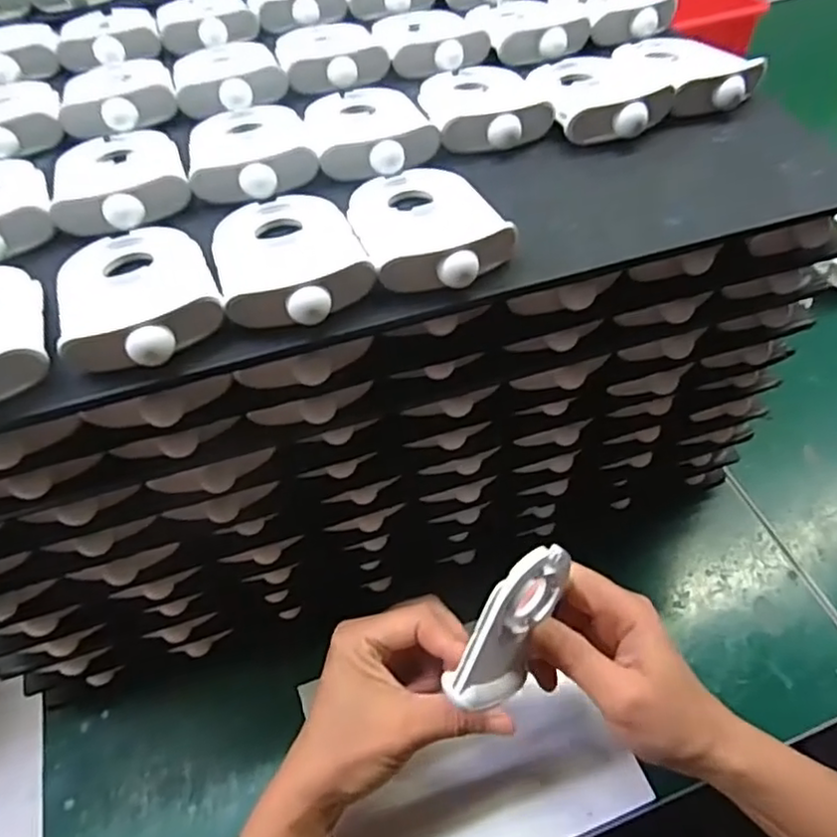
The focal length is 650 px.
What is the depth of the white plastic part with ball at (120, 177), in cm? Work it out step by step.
Opposite edges: (52, 186), (189, 187)
Physical span ≈ 6.5 cm
Apparent span = √((189 − 52)² + (187 − 186)²) = 137 px
Depth = focal length × physical span / apparent span = 650 × 6.5 / 137 = 30.8 cm
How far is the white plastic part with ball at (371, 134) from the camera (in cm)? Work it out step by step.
Opposite edges: (308, 134), (439, 134)
Physical span ≈ 6.5 cm
Apparent span = 439 − 308 = 131 px
Depth = focal length × physical span / apparent span = 650 × 6.5 / 131 = 32.3 cm
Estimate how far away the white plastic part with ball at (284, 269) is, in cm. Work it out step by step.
Opposite edges: (214, 264), (372, 264)
Physical span ≈ 6.5 cm
Apparent span = 372 − 214 = 158 px
Depth = focal length × physical span / apparent span = 650 × 6.5 / 158 = 26.7 cm
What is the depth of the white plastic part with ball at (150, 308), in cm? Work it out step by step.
Opposite edges: (56, 298), (221, 298)
Physical span ≈ 6.5 cm
Apparent span = 221 − 56 = 165 px
Depth = focal length × physical span / apparent span = 650 × 6.5 / 165 = 25.6 cm
